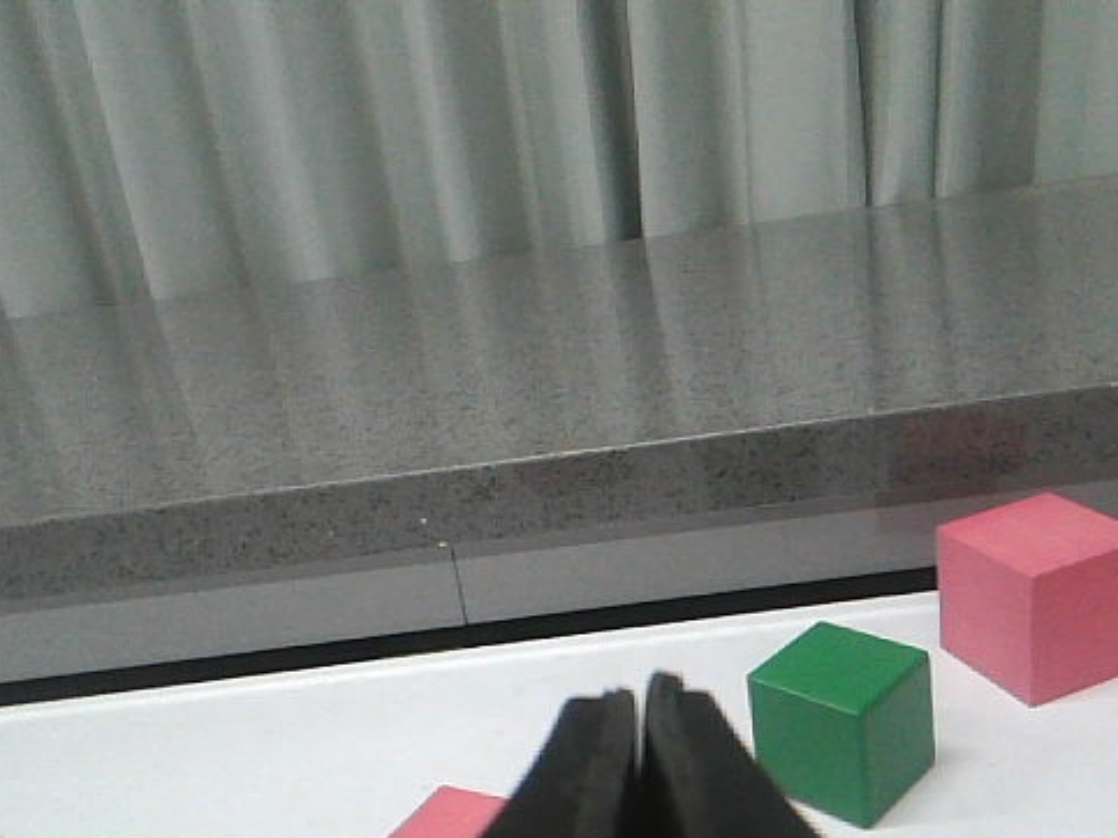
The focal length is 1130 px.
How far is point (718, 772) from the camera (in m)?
0.099
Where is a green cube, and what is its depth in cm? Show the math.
Location: (839, 716)
Endpoints: (837, 625), (846, 819)
Apparent span = √((846 - 837)² + (819 - 625)²) = 194 px
True span ≈ 7.2 cm
Depth = focal length × true span / apparent span = 1130 × 7.2 / 194 = 41.9 cm
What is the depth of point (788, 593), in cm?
57.4
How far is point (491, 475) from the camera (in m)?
0.532
